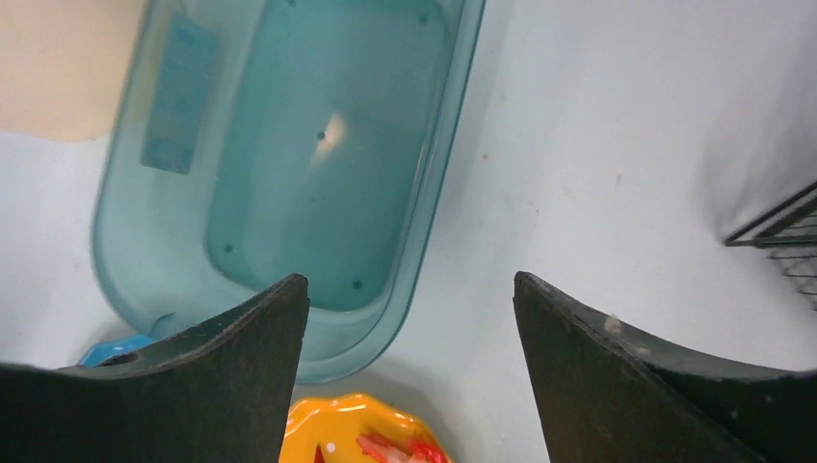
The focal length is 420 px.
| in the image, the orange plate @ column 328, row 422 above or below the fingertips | below |
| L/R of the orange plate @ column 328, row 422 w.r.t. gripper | left |
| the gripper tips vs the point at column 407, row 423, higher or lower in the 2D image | higher |
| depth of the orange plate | 341 mm |
